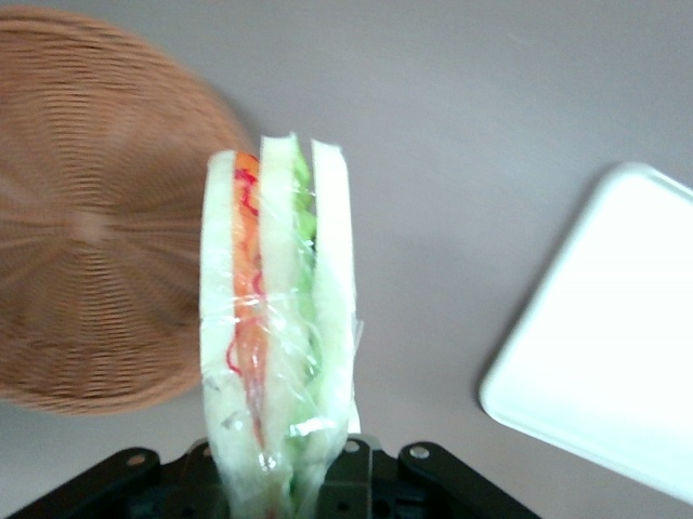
Q1. Between the cream tray at column 607, row 345 and the sandwich at column 277, row 315, which is nearer the lens?
A1. the sandwich

Q2. Between the spot at pixel column 326, row 163 and the basket at column 87, row 217, which is nearer the lens?
A2. the spot at pixel column 326, row 163

Q3. Between the spot at pixel column 341, row 387 and the spot at pixel column 545, row 281, which is nearer the lens?
A3. the spot at pixel column 341, row 387

Q4. Between the spot at pixel column 251, row 488 and the spot at pixel column 572, row 349, which is nearer the lens?
A4. the spot at pixel column 251, row 488

Q5. Need depth of the spot at pixel column 613, row 37 from the camera. Give it in millimeters. No need to be exact. Write numbers in words.
A5. three hundred forty-one millimetres

Q6. What's the camera's distance to the spot at pixel column 153, row 295? Give it in millimeters. No need to be exact. Write numbers in words.
A6. three hundred fifty-three millimetres

Q7. What is the Euclidean distance between the cream tray at column 607, row 345 and the sandwich at column 277, row 315? Give it in millimeters. No need to be exact. Write numbers in words.
A7. four hundred three millimetres

